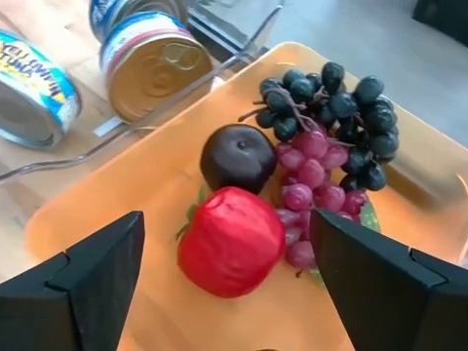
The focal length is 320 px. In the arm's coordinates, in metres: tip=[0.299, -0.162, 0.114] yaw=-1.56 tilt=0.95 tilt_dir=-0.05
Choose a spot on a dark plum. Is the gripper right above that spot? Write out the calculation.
Dark plum: at (237, 158)
Going straight down, the gripper lands at: (210, 289)
Offset right in the picture: about 0.018 m
Offset up in the picture: about 0.083 m
Picture right, in the arm's axes = (cos(yaw), sin(yaw)) = (cos(-1.56), sin(-1.56)) = (0.011, -1.000)
Picture up, in the arm's axes = (-sin(yaw), cos(yaw)) = (1.000, 0.011)
Move = offset right * picture right + offset up * picture up = 0.018 * (0.011, -1.000) + 0.083 * (1.000, 0.011) = (0.083, -0.017) m
Goal = tip + move = (0.299, -0.162) + (0.083, -0.017) = (0.382, -0.179) m
Length of the move = sqrt(0.083^2 + (-0.017)^2) = 0.085 m
Lined up (within 0.02 m)? 0.085 >= 0.02, so no
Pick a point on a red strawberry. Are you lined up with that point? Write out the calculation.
Red strawberry: at (230, 242)
Going straight down, the gripper lands at: (210, 289)
Offset right in the picture: about 0.010 m
Offset up in the picture: about 0.021 m
Picture right, in the arm's axes = (cos(yaw), sin(yaw)) = (cos(-1.56), sin(-1.56)) = (0.011, -1.000)
Picture up, in the arm's axes = (-sin(yaw), cos(yaw)) = (1.000, 0.011)
Move = offset right * picture right + offset up * picture up = 0.010 * (0.011, -1.000) + 0.021 * (1.000, 0.011) = (0.021, -0.010) m
Goal = tip + move = (0.299, -0.162) + (0.021, -0.010) = (0.320, -0.172) m
Length of the move = sqrt(0.021^2 + (-0.010)^2) = 0.023 m
Lined up (within 0.02 m)? 0.023 >= 0.02, so no
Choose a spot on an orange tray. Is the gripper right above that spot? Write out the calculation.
Orange tray: at (449, 161)
Going straight down, the gripper lands at: (210, 289)
Offset right in the picture: about 0.183 m
Offset up in the picture: about 0.095 m
Picture right, in the arm's axes = (cos(yaw), sin(yaw)) = (cos(-1.56), sin(-1.56)) = (0.011, -1.000)
Picture up, in the arm's axes = (-sin(yaw), cos(yaw)) = (1.000, 0.011)
Move = offset right * picture right + offset up * picture up = 0.183 * (0.011, -1.000) + 0.095 * (1.000, 0.011) = (0.097, -0.182) m
Goal = tip + move = (0.299, -0.162) + (0.097, -0.182) = (0.396, -0.344) m
Length of the move = sqrt(0.097^2 + (-0.182)^2) = 0.206 m
Lined up (within 0.02 m)? 0.206 >= 0.02, so no
